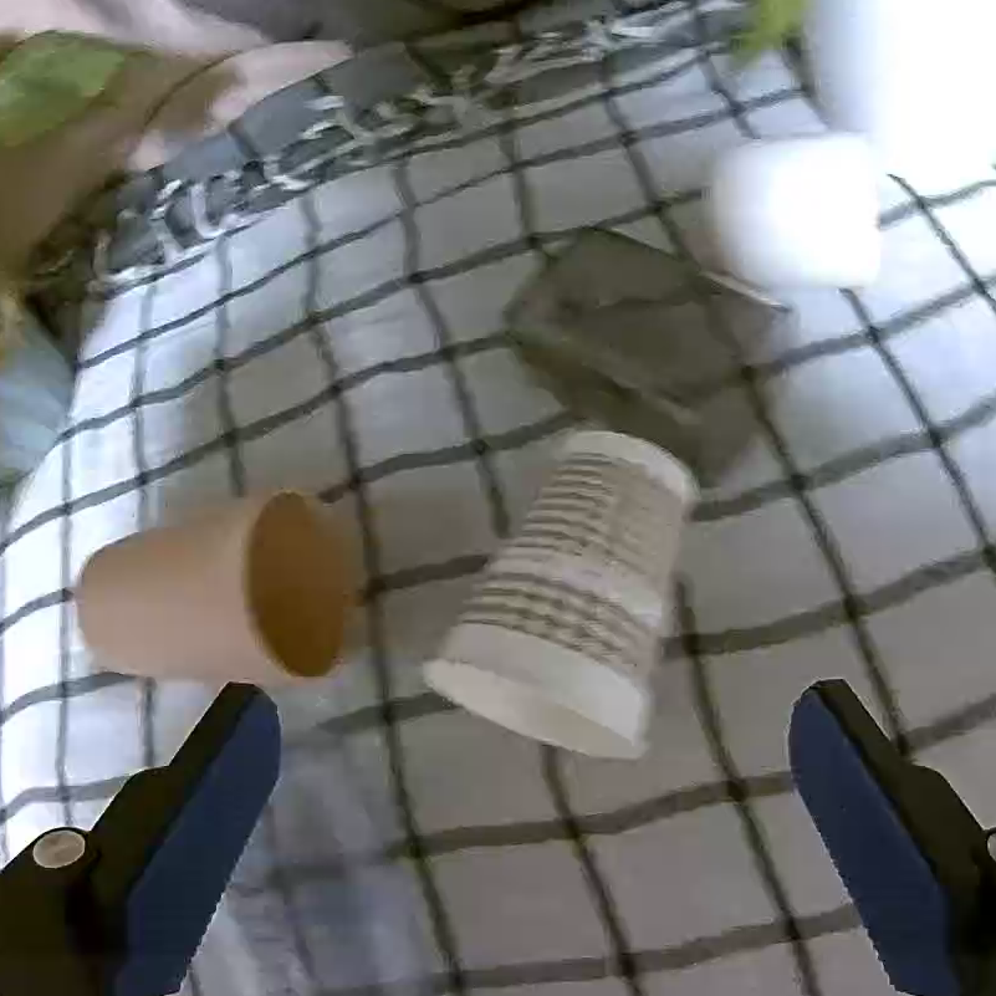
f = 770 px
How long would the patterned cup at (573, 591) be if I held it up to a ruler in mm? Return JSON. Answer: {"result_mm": 101}
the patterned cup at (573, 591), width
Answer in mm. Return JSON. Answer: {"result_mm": 56}
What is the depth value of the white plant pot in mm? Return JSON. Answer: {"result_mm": 220}
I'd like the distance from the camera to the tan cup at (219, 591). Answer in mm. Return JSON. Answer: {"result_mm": 235}
